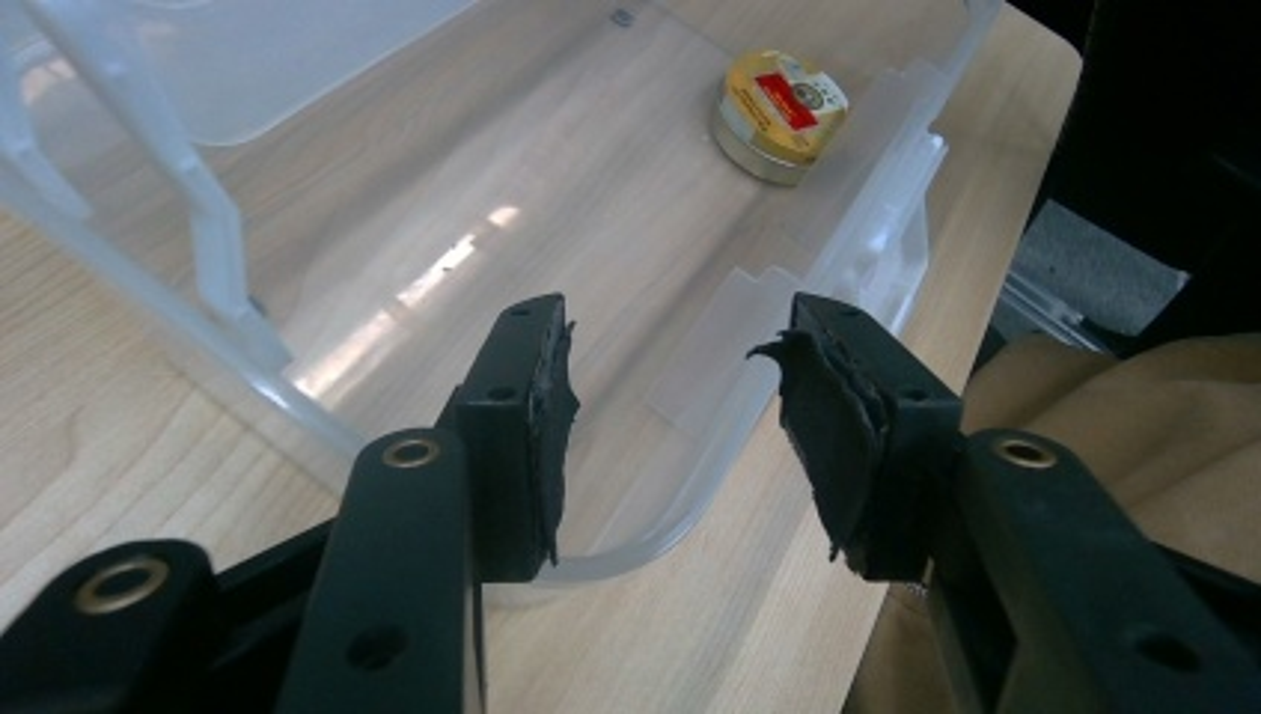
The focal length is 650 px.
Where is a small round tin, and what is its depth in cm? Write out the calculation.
Pixel: (780, 111)
Endpoints: (722, 93), (827, 142)
Span in pixels = sqrt((827 - 722)^2 + (142 - 93)^2) = 116 px
Real span: about 5.6 cm
Depth = focal length * real span / span in pixels = 650 * 5.6 / 116 = 31.4 cm
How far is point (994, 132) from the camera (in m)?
0.396
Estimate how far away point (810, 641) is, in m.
0.228
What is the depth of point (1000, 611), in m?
0.069
